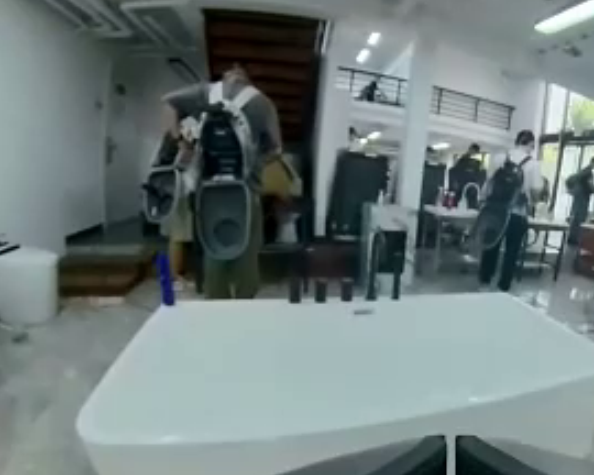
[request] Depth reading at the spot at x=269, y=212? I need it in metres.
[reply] 3.2 m
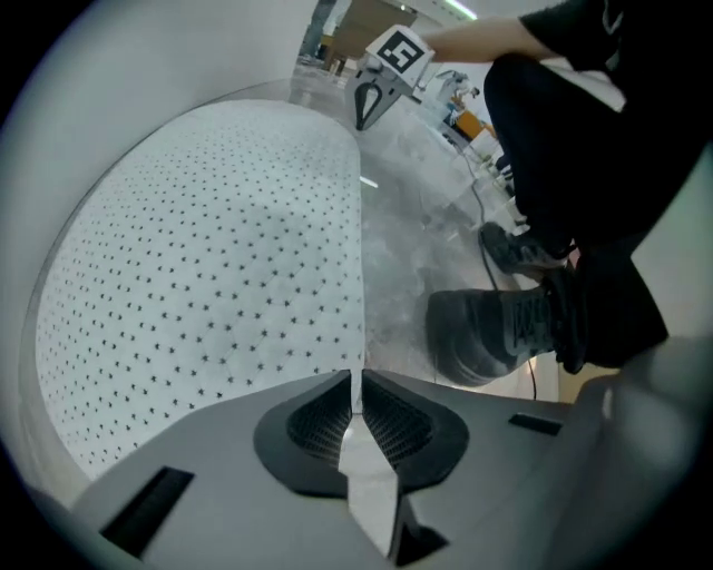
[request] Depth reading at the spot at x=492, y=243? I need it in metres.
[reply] 0.3 m
